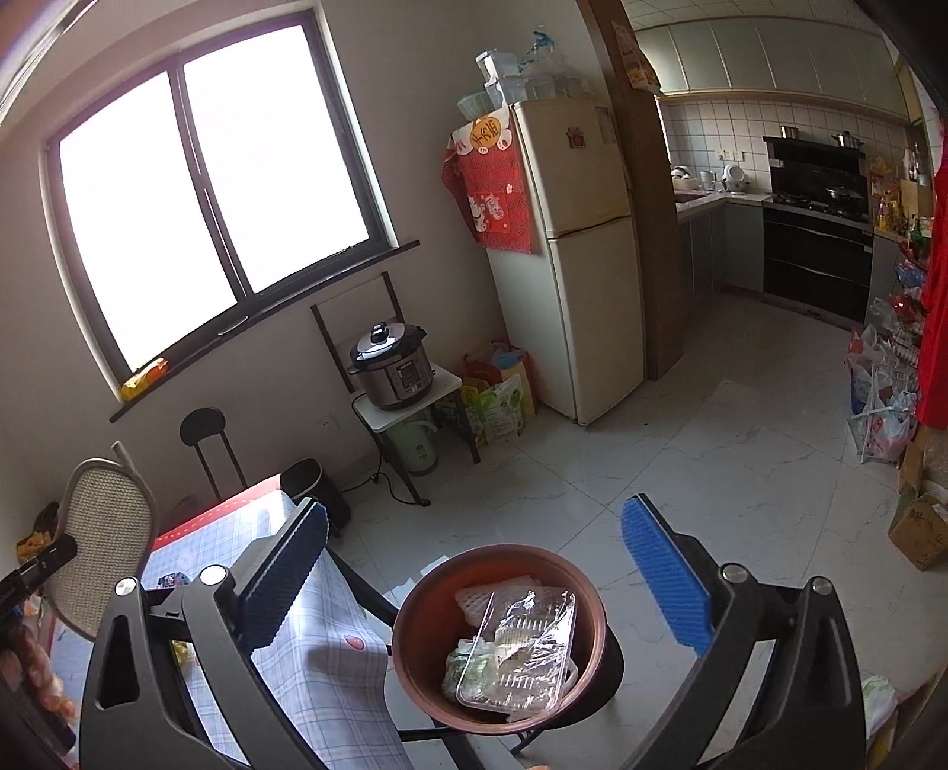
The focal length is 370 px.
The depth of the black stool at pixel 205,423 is 1087 millimetres.
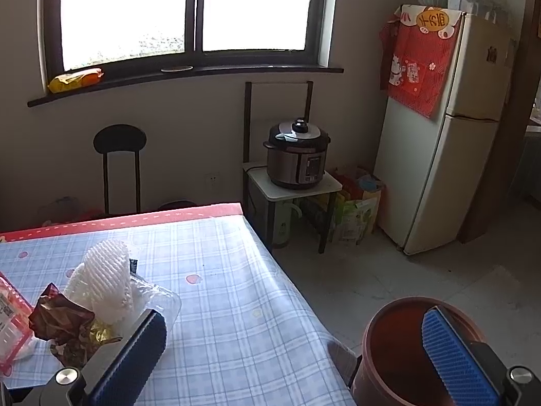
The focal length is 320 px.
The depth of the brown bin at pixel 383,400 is 448 millimetres.
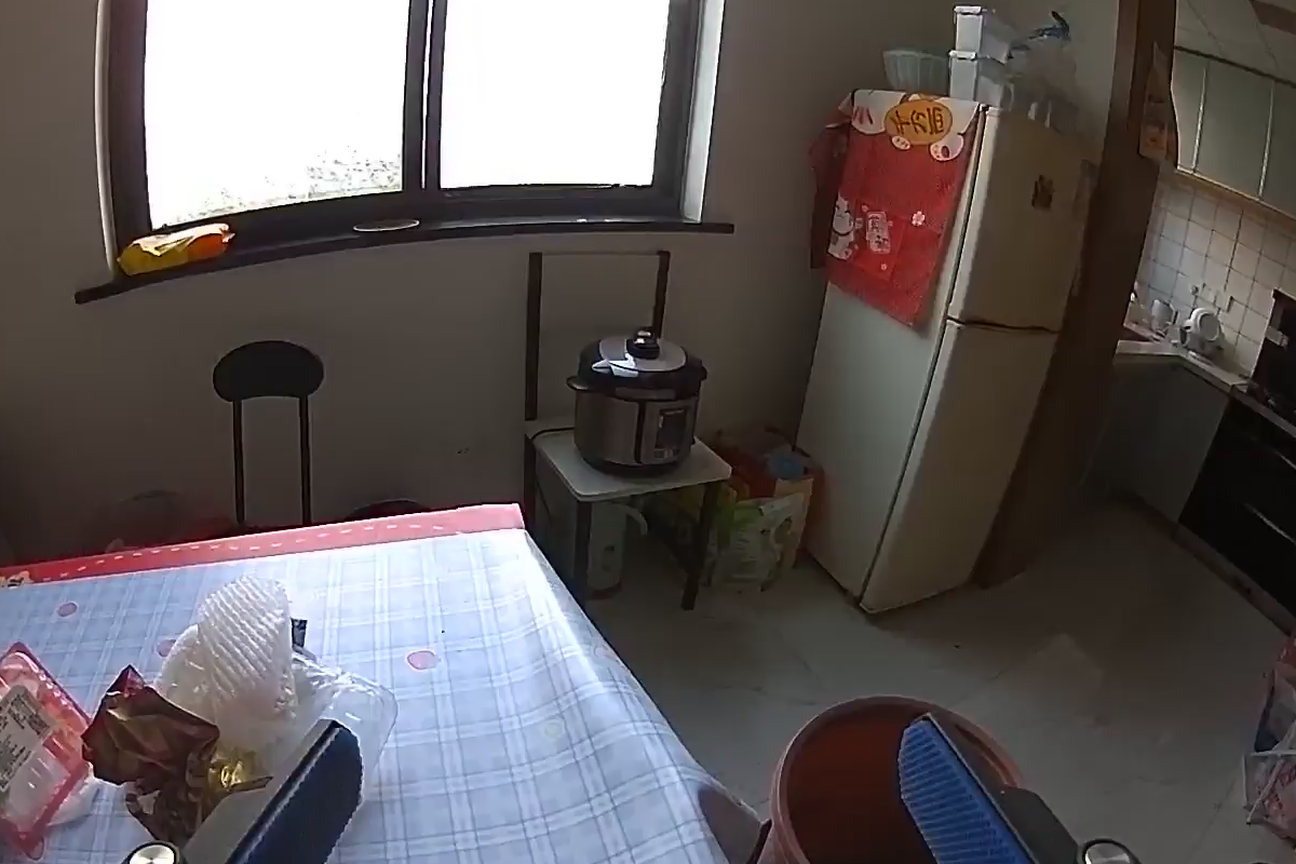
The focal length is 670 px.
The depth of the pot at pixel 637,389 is 1330 millimetres.
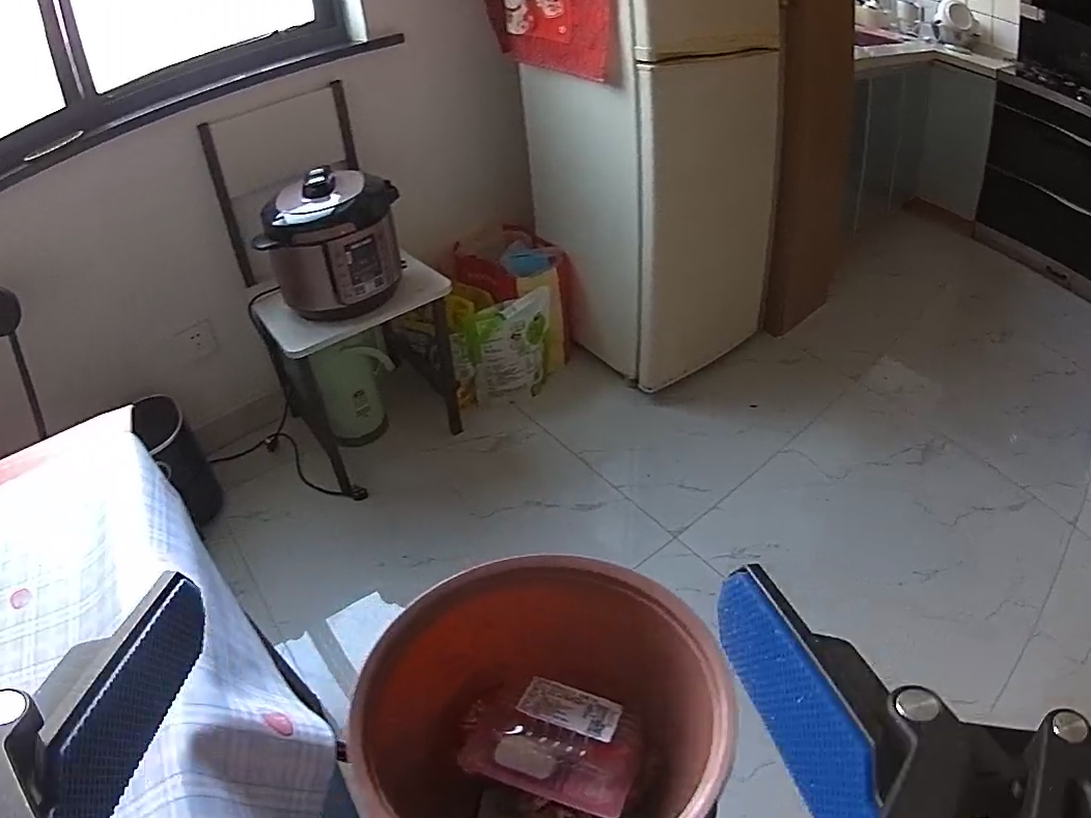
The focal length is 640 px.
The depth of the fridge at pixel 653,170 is 1249 millimetres.
